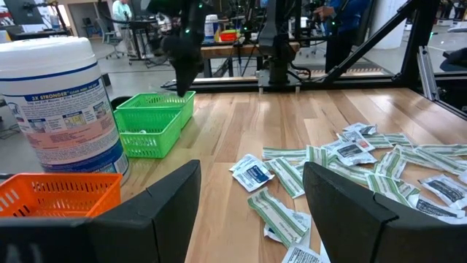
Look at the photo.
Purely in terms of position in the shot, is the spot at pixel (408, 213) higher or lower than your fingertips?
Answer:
Lower.
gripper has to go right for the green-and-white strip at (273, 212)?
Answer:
Yes.
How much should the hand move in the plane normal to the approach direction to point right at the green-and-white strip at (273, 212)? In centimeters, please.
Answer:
right by 3.7, then down by 13.9
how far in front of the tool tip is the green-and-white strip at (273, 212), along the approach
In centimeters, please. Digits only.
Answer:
15.0
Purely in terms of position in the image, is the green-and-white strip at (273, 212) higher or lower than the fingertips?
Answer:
Lower.
